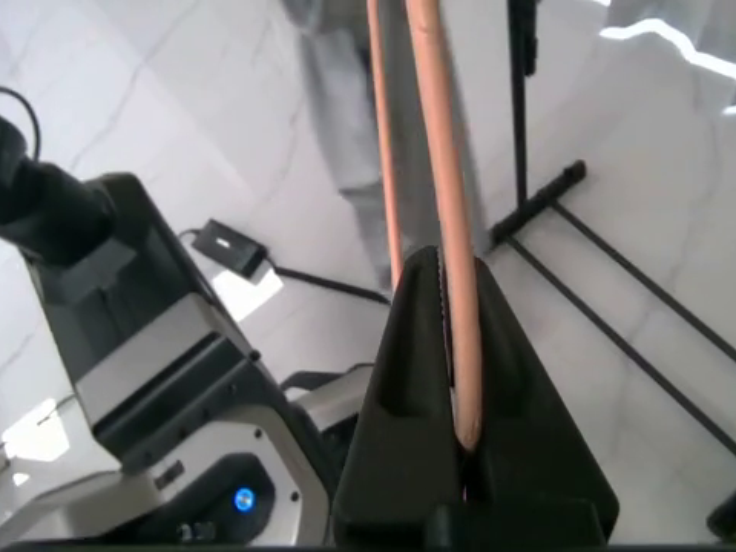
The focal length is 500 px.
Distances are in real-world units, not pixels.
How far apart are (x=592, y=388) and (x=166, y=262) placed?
0.875 m

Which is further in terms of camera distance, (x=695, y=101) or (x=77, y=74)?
(x=77, y=74)

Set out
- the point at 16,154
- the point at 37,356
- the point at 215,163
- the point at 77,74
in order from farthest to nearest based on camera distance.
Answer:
the point at 77,74, the point at 215,163, the point at 37,356, the point at 16,154

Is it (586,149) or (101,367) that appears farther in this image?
(586,149)

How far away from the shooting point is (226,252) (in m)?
1.324

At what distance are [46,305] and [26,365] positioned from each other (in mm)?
987

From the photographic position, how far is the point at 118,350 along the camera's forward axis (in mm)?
460

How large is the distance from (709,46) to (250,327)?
1.393 meters

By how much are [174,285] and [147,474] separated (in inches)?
6.57

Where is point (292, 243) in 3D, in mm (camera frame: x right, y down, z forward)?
(-201, -89, 1335)

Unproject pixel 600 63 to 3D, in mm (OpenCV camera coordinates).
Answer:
(661, -605, 1349)

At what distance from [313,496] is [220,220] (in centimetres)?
115.7

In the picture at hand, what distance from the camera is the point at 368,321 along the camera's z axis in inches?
46.67

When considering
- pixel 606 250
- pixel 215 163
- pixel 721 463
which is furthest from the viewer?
pixel 215 163

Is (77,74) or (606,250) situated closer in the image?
(606,250)

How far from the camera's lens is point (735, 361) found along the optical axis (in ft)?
3.080

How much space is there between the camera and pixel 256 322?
1260 millimetres

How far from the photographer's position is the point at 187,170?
1539 millimetres

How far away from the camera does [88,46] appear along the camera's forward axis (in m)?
1.954

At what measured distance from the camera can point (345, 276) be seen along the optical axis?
49.27 inches

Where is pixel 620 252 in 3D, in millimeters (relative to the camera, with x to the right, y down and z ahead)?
(590, -56, 1111)

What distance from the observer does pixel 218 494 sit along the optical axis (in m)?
0.413

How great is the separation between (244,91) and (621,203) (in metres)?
1.204
